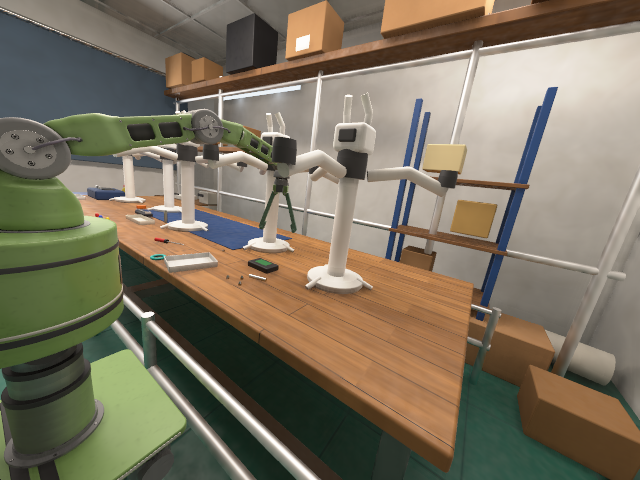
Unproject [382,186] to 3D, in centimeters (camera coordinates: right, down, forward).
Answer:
(91.6, -78.4, 343.4)

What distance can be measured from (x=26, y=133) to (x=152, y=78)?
527.5 cm

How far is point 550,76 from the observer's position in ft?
7.66

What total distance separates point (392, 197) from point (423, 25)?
188.7cm

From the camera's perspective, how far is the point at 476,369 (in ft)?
5.65

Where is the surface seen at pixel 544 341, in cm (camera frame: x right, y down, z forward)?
(166.5, 75.3, 173.9)

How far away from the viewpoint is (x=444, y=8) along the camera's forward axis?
5.631 feet

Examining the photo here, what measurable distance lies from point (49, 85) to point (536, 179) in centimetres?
643.0

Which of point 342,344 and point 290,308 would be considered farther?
point 290,308

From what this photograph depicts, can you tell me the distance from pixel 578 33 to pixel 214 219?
3.23 m

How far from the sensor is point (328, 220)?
404.3cm

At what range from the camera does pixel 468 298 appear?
4.408ft

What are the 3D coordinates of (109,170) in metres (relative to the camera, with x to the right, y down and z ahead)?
(-3.758, -1.241, 4.185)

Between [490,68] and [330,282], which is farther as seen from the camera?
[490,68]

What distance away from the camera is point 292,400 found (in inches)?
57.08

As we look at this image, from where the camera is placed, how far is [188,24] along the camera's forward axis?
3.74 m

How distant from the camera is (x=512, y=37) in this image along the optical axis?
173.0cm

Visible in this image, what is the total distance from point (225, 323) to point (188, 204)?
1.10 metres

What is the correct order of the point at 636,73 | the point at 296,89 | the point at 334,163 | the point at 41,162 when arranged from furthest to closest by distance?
1. the point at 296,89
2. the point at 636,73
3. the point at 334,163
4. the point at 41,162

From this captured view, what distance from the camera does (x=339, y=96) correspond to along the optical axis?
142.97 inches

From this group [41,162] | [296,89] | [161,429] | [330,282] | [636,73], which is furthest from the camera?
[296,89]

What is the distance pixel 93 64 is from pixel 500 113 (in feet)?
18.98
